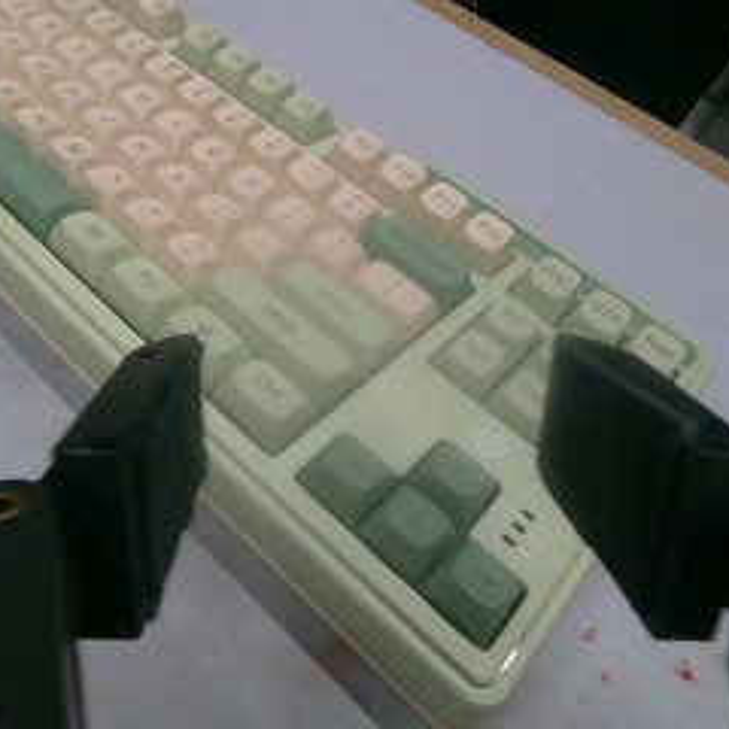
Edge to edge, how wide is the Ctrl key at (262, 402) in cm?
=> 2.2
As seen in the photo, which lies farther from the camera: the Ctrl key at (262, 402) or the keyboard at (159, 189)?
=> keyboard
